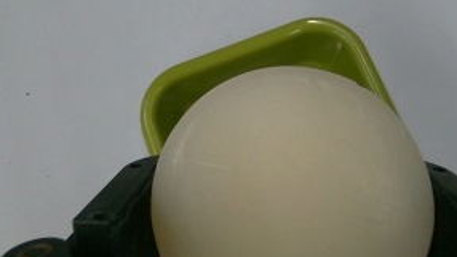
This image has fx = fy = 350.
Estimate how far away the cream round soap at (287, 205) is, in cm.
7.8
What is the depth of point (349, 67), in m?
0.136
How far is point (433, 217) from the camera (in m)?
0.079
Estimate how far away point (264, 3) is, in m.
0.180
